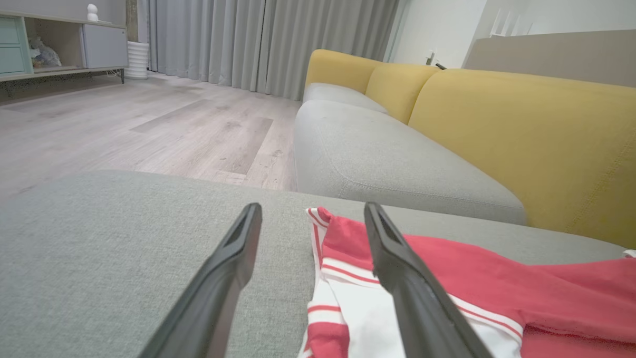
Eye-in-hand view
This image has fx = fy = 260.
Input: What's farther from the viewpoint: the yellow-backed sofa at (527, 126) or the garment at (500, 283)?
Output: The yellow-backed sofa.
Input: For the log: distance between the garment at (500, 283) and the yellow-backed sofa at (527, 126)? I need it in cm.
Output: 76.5 centimeters.
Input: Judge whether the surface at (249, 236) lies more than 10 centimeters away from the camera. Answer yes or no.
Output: No.
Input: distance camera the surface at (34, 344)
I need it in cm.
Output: 13.3 centimeters.
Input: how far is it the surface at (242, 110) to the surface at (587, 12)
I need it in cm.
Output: 229.1 centimeters.
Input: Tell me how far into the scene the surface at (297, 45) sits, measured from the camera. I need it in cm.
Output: 328.8 centimeters.
